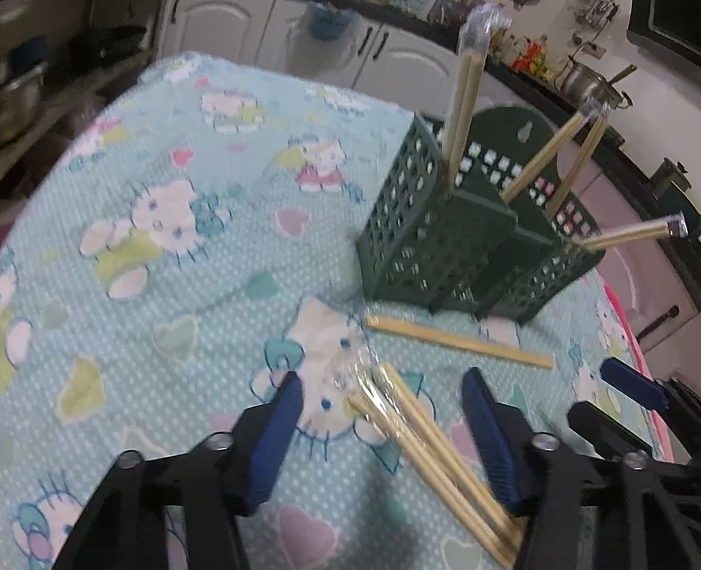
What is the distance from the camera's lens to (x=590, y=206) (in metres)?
0.58

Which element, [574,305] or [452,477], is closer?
[452,477]

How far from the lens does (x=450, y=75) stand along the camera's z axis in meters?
1.09

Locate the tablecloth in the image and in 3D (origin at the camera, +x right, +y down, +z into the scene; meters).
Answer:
[113, 291], at (-0.153, 0.002, 0.169)

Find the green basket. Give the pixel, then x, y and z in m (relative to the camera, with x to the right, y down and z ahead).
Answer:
(446, 238), at (0.059, -0.029, 0.195)

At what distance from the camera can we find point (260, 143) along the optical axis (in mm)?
320

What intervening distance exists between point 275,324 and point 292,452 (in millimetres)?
79

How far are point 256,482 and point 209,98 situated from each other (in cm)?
44.5

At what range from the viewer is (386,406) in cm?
18.5

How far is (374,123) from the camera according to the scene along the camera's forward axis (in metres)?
0.45

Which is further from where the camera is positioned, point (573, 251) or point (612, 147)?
point (612, 147)

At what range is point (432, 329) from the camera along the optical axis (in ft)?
0.77

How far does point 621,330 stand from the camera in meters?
0.36

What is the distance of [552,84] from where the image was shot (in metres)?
1.15

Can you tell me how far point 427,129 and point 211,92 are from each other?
353mm

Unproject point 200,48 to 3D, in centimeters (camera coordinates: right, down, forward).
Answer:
(-59.5, -90.9, 91.3)

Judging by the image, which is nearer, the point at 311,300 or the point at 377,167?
the point at 311,300

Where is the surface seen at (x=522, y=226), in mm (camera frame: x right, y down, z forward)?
(132, -47, 225)

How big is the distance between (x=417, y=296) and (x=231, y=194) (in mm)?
175
